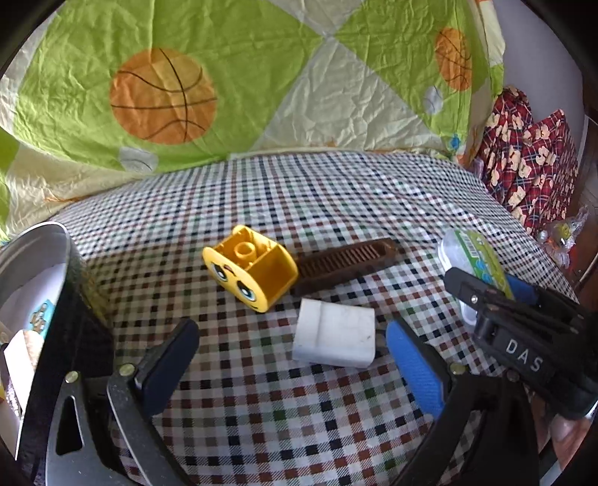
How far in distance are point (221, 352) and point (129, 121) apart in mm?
324

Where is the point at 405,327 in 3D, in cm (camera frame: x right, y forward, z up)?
(5.3, 9.4, -3.4)

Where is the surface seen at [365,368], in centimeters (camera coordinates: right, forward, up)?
(4.6, 12.8, -7.1)

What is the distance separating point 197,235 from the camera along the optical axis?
215 mm

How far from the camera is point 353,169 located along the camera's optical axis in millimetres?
328

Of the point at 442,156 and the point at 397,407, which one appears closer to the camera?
the point at 397,407

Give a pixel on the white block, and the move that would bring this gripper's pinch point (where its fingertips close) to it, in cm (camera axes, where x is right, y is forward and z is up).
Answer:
(334, 338), offset (2.4, -0.9, -1.2)

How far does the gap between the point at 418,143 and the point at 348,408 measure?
48.7 centimetres

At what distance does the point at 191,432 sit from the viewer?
0.093 meters

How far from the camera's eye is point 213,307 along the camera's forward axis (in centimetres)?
15.8

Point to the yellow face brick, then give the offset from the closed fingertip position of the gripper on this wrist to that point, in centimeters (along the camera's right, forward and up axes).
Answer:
[250,273], offset (-2.4, -0.1, 2.4)

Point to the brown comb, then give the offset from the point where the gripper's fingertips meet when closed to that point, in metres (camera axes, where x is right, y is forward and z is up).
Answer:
(346,264), offset (0.043, 0.045, 0.028)

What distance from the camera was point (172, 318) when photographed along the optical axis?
0.486 ft

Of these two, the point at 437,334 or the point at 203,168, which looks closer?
the point at 437,334

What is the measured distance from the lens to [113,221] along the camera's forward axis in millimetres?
233

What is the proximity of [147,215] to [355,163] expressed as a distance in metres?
0.320

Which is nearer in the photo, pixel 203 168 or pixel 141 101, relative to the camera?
pixel 141 101

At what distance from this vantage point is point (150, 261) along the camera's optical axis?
18.7 centimetres

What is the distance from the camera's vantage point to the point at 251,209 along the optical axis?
0.808ft

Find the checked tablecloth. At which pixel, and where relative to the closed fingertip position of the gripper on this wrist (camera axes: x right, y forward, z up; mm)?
[337, 194], offset (57, 146, 111)

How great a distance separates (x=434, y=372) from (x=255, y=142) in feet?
1.189

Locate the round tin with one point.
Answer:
(56, 269)
